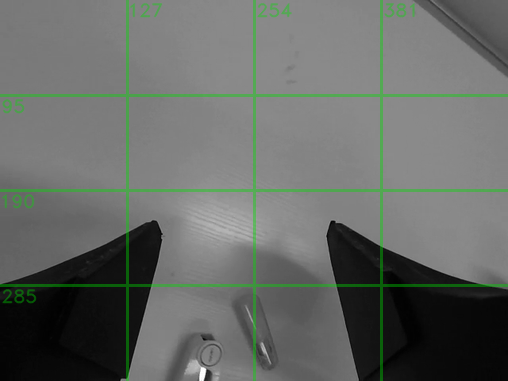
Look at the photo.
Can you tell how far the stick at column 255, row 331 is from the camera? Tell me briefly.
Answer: Maybe 0.334m.
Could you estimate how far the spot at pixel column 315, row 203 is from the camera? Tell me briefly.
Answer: Roughly 0.380m from the viewpoint.
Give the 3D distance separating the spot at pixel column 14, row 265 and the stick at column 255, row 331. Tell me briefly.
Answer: Roughly 0.235m in a straight line.
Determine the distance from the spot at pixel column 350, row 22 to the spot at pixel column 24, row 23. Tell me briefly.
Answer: 0.378m or so.
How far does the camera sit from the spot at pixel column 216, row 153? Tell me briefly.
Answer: It's 0.338m away.
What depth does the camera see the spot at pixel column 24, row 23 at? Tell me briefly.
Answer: Its depth is about 0.279m.
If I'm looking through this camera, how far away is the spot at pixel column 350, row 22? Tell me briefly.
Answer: I'd say 0.425m.
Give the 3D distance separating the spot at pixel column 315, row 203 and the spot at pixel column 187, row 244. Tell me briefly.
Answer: Best guess: 0.160m.
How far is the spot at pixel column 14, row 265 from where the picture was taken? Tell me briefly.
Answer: Depth: 0.262m.
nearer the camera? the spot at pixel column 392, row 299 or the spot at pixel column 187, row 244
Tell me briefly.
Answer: The spot at pixel column 392, row 299, by the look of it.
